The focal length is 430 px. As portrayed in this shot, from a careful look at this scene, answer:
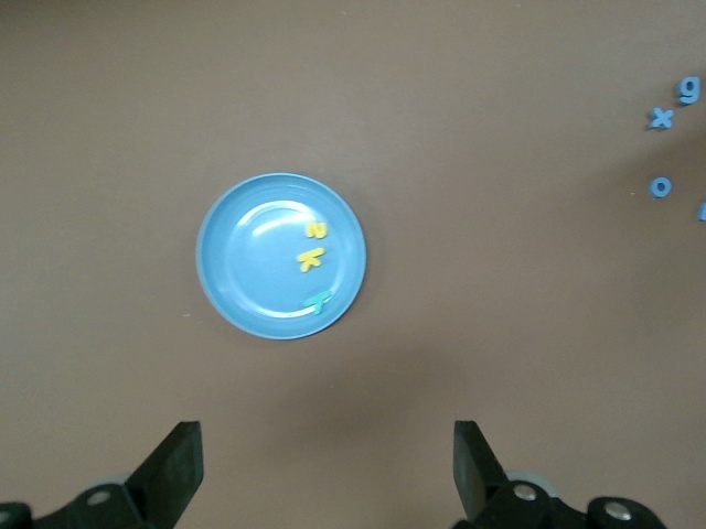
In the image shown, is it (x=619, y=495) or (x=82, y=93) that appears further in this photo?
(x=619, y=495)

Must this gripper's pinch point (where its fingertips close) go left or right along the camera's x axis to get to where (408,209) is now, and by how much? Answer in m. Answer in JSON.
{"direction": "right", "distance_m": 0.076}

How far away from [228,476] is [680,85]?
759 mm

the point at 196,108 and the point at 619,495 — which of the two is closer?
the point at 196,108

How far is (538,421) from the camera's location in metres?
0.558

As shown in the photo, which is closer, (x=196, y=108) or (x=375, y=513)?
(x=196, y=108)

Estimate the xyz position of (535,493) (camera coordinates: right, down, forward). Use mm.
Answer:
(43, 54, 102)

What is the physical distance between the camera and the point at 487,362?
0.550 meters

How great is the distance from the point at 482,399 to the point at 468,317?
10.9 centimetres

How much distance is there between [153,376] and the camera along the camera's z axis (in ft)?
1.751

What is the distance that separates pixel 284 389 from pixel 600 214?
462mm

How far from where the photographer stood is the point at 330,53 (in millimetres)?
520

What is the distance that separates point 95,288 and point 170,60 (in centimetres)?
29.4

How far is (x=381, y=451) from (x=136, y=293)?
368 millimetres

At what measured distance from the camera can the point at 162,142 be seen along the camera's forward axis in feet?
1.699

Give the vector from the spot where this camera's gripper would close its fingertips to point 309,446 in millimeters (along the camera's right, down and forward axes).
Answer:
(-50, 166, 383)

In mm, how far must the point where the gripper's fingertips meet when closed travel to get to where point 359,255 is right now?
362

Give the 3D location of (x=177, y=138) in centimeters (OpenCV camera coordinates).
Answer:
(-21.9, -16.0, 51.8)

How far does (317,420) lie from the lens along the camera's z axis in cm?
54.5

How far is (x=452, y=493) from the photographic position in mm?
559

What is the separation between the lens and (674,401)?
564 mm

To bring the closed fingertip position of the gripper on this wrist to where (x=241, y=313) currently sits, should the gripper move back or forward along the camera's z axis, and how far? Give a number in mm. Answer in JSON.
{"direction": "forward", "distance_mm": 353}

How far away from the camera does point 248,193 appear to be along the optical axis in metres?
0.513

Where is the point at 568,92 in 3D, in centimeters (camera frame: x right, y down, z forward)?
(26.8, -22.4, 53.4)

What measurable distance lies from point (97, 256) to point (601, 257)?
636mm
